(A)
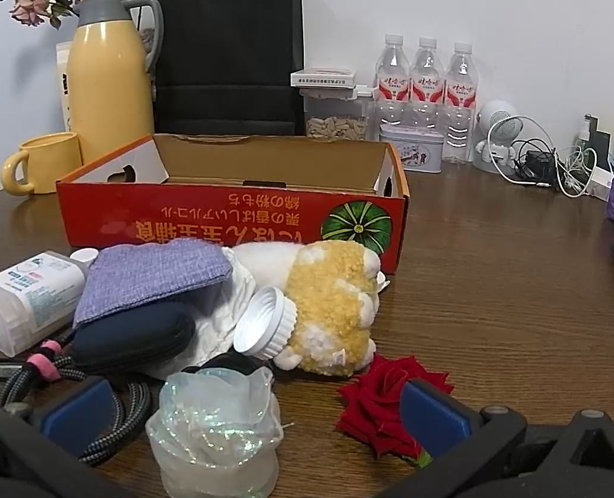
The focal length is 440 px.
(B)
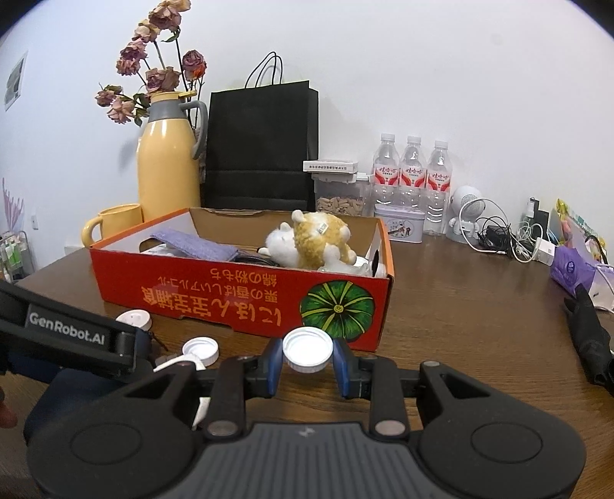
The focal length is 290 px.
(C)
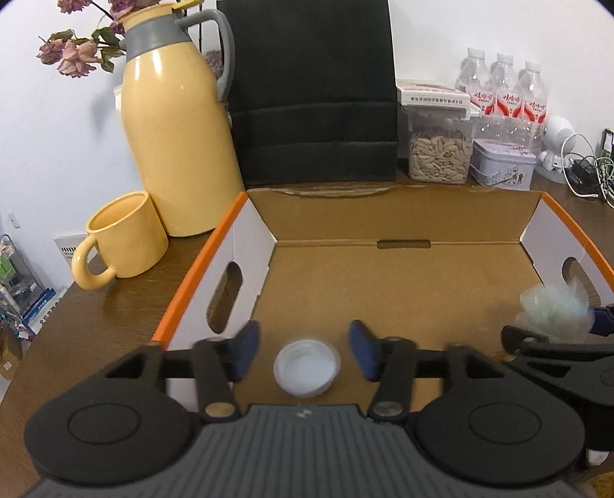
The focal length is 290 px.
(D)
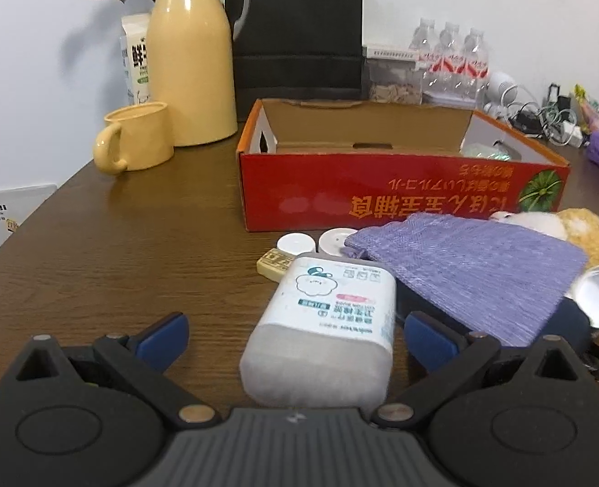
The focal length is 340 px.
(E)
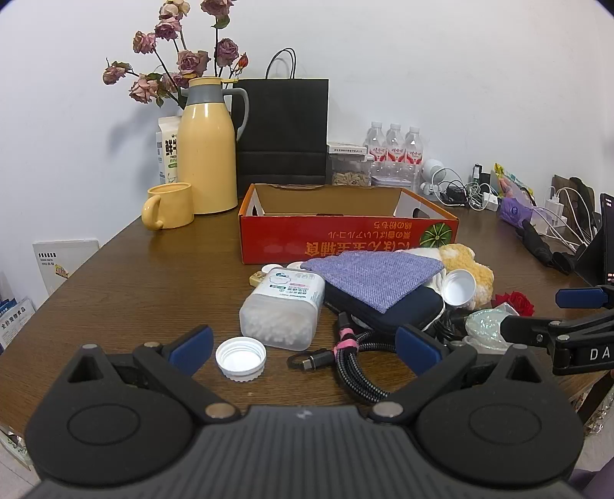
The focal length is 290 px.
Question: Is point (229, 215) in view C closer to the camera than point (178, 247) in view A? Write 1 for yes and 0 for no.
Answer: 1

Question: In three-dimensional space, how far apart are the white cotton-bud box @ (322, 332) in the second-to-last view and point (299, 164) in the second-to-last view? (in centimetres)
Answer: ~14.4 cm

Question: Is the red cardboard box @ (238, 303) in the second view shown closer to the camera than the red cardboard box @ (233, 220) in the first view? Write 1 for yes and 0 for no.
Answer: 1

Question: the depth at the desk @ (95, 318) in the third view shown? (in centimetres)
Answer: ~26.0 cm

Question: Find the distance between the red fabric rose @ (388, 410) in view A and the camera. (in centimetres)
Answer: ~19.8 cm

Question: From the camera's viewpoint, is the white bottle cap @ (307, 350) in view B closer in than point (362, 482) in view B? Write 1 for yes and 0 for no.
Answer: 0

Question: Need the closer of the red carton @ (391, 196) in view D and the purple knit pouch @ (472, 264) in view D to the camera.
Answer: the purple knit pouch

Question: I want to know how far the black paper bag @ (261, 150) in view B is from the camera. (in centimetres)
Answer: ~56.9 cm

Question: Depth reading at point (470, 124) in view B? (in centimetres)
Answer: ~53.1 cm

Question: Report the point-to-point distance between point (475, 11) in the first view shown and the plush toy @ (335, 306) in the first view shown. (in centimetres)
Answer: ~71.8 cm

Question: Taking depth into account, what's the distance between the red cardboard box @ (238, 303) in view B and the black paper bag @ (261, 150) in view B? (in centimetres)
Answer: ~44.7 cm

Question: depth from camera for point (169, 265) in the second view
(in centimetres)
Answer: ~23.6 cm

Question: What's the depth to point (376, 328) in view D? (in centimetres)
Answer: ~14.4 cm

